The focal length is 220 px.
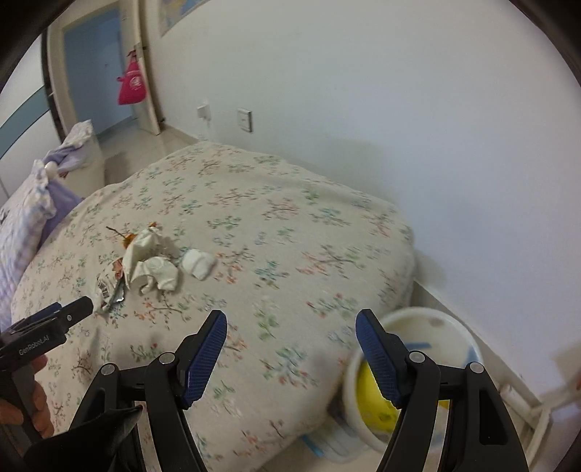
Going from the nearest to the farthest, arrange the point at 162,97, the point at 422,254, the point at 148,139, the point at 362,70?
the point at 362,70 < the point at 422,254 < the point at 162,97 < the point at 148,139

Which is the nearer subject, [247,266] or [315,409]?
[315,409]

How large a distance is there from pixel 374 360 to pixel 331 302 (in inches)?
6.00

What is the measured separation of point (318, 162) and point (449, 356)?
554 mm

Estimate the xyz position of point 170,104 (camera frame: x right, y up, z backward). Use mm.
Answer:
(-942, 1175, -1254)

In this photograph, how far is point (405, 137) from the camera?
1.166 ft

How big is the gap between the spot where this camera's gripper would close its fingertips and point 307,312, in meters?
0.105

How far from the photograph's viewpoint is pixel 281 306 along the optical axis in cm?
23.5

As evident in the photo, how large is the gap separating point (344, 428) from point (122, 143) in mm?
2807

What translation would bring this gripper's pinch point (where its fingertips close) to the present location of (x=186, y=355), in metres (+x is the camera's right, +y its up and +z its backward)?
(-0.042, -0.002, 0.056)

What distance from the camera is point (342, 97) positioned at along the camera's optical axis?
40.2cm

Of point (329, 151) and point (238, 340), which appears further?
point (329, 151)

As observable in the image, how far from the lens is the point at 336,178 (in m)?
0.566

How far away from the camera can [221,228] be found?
12.36 inches

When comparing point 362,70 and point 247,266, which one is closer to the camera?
point 247,266

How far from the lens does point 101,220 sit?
337 mm

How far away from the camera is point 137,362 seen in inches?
7.25

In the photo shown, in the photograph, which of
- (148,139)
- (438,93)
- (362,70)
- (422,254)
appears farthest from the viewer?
(148,139)

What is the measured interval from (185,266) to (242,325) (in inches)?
4.20

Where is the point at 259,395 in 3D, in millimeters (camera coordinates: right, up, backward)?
(-30, -129, -176)

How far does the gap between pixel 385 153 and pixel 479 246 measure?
281 millimetres

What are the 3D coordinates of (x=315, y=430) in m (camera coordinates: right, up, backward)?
(0.041, -0.298, -0.293)

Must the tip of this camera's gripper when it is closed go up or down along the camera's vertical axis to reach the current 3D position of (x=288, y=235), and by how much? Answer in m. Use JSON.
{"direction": "up", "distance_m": 0.064}

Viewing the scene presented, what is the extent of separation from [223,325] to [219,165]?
37.6cm

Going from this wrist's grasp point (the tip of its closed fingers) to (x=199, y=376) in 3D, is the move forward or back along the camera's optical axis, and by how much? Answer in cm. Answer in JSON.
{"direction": "back", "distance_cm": 5.7}

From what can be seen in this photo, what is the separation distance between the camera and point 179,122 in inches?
51.15

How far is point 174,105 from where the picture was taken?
3.988 ft
